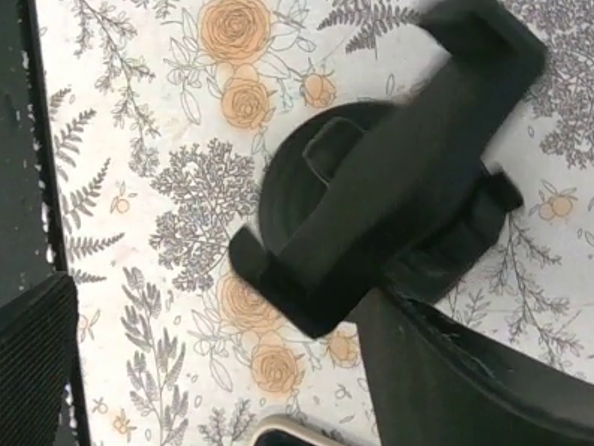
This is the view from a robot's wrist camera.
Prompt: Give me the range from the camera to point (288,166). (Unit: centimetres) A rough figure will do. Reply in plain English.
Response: Point (288,166) sits 34cm from the camera.

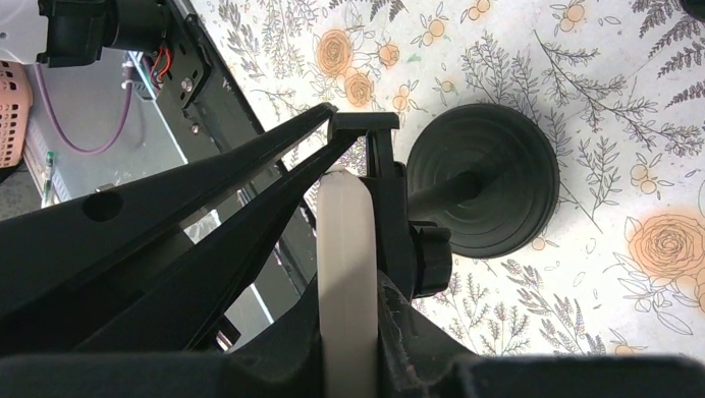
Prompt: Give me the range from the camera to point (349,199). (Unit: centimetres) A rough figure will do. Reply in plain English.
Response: Point (349,199) sits 9cm from the camera.

